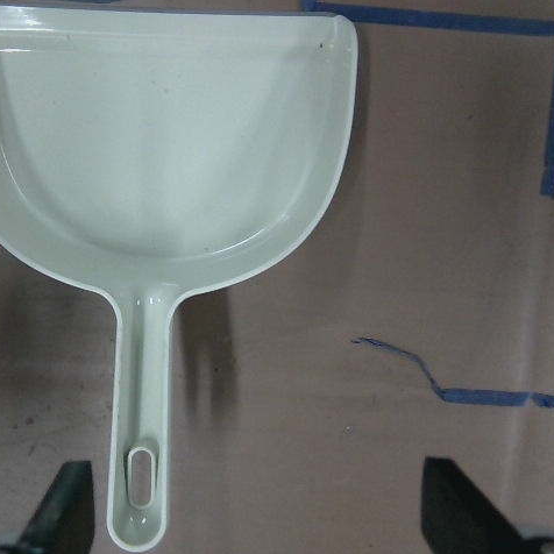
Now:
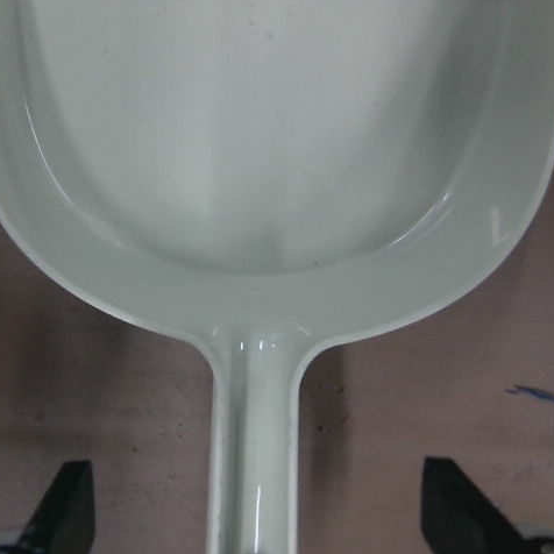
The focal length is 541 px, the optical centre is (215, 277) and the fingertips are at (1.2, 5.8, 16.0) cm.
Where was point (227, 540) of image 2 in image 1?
[129, 430]
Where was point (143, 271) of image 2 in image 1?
[82, 255]
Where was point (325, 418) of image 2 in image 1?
[219, 362]
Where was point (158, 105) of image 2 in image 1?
[92, 141]
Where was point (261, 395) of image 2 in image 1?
[151, 332]
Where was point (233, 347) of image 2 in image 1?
[133, 301]
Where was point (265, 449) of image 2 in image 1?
[151, 366]
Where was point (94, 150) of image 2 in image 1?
[48, 172]
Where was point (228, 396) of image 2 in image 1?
[129, 331]
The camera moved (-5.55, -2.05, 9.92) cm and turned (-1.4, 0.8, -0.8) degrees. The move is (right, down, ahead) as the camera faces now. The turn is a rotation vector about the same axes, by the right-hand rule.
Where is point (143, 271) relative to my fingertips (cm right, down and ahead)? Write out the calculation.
In image 1: (82, 255)
Lens distortion: small
Corrected for the turn = (82, 255) rotated by (1.4, -0.8, 0.8) degrees = (74, 240)
Shift in x = 74 - 143 = -69 px
Pixels from centre = 74 - 215 = -141 px
Depth = (focal length × move right - pixels from centre × move ahead) / shift = (541 × (-5.55) - (-141) × 9.92) / (-69) = (-3002.55 - (-1398.72)) / (-69) = -1603.83 / (-69) = 23.2 cm
Right of the camera = (x - centre x) × depth / focal length = (143 - 215) × 23.2 / 541 = -3.1 cm
Down from the camera = (y - centre y) × depth / focal length = (271 - 277) × 23.2 / 541 = -0.3 cm
Offset = (right, down, depth) - fingertips = (-3.1, -0.3, 23.2) - (1.2, 5.8, 16.0) = (-4.3, -6.1, 7.2) cm
Between the fingers? no
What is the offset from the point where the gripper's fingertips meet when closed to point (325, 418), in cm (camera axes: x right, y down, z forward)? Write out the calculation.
In image 1: (219, 362)
Lens distortion: small
Corrected for the turn = (219, 362) rotated by (1.4, -0.8, 0.8) degrees = (210, 348)
Shift in x = 210 - 325 = -115 px
Pixels from centre = 210 - 215 = -5 px
Depth = (focal length × move right - pixels from centre × move ahead) / shift = (541 × (-5.55) - (-5) × 9.92) / (-115) = (-3002.55 - (-49.6)) / (-115) = -2952.95 / (-115) = 25.7 cm
Right of the camera = (x - centre x) × depth / focal length = (325 - 215) × 25.7 / 541 = 5.2 cm
Down from the camera = (y - centre y) × depth / focal length = (418 - 277) × 25.7 / 541 = 6.7 cm
Offset = (right, down, depth) - fingertips = (5.2, 6.7, 25.7) - (1.2, 5.8, 16.0) = (4.0, 0.9, 9.7) cm
Between the fingers? no
